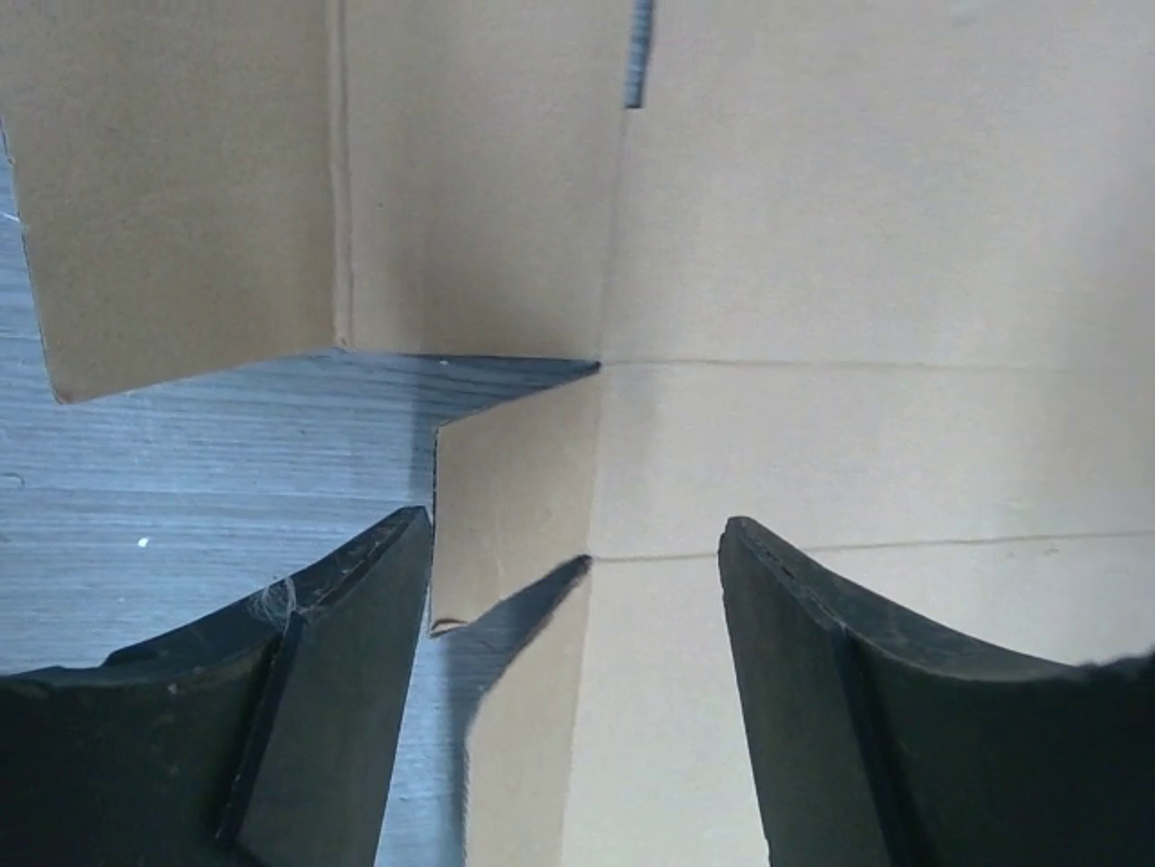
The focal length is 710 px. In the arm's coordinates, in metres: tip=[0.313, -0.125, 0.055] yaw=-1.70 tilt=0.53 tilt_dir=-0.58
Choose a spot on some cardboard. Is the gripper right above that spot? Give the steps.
Cardboard: at (852, 266)
Going straight down, the gripper lands at: (530, 439)
Gap right in the image ~ 0.088 m
Gap up in the image ~ 0.042 m
Image right, in the arm's axes = (cos(yaw), sin(yaw)) = (cos(-1.70), sin(-1.70)) = (-0.129, -0.992)
Image up, in the arm's axes = (-sin(yaw), cos(yaw)) = (0.992, -0.129)
Move = gap right * image right + gap up * image up = 0.088 * (-0.129, -0.992) + 0.042 * (0.992, -0.129) = (0.030, -0.093) m
New position = tip + move = (0.313, -0.125) + (0.030, -0.093) = (0.343, -0.218) m
Distance to move = sqrt(0.030**2 + (-0.093)**2) = 0.098 m
Lined up (within 0.02 m)? 0.098 >= 0.02, so no
